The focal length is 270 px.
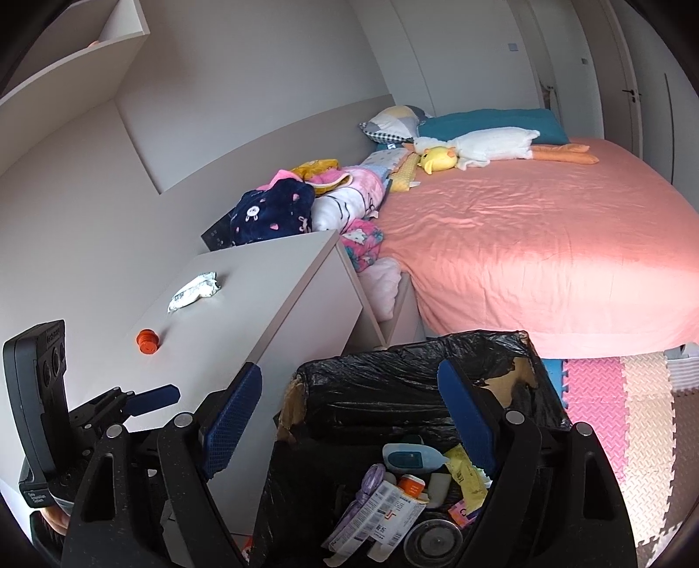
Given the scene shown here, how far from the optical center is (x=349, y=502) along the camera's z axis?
1.140 ft

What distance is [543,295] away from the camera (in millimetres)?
633

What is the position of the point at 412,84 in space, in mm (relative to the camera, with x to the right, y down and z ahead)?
(607, -2066, 1993)

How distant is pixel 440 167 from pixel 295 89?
84.2 cm

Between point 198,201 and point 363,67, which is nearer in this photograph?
point 198,201

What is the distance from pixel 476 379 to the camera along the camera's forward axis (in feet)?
1.06

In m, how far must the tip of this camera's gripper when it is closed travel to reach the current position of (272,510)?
0.24

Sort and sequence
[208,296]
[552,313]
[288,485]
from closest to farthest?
[288,485], [208,296], [552,313]

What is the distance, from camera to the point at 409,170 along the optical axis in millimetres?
1294

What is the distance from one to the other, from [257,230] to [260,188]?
0.19m

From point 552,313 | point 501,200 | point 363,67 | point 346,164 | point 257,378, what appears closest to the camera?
point 257,378

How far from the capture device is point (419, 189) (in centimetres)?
113.3

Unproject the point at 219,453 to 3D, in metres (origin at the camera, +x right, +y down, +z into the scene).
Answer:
(-0.042, 0.051, 0.068)

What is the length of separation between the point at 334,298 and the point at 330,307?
1.8 centimetres

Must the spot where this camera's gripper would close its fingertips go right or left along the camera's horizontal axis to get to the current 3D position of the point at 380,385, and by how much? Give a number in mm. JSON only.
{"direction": "right", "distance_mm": 39}

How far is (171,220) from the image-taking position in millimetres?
608

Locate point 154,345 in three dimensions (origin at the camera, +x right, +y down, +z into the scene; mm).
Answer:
(-344, 90, 371)

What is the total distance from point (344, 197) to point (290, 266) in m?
0.54

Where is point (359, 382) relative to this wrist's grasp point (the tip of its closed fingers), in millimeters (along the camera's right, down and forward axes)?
(11, 83, 221)

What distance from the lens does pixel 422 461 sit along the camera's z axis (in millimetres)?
349

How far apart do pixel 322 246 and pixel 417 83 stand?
2616mm

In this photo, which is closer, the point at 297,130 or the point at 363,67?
the point at 297,130

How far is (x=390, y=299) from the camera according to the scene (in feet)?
2.34

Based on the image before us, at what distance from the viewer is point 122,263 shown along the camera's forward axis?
490 millimetres

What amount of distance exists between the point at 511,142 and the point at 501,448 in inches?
59.87

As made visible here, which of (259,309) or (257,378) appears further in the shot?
(259,309)

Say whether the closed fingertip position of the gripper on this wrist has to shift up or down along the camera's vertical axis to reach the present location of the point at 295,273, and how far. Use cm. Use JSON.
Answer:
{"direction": "up", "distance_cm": 6.7}
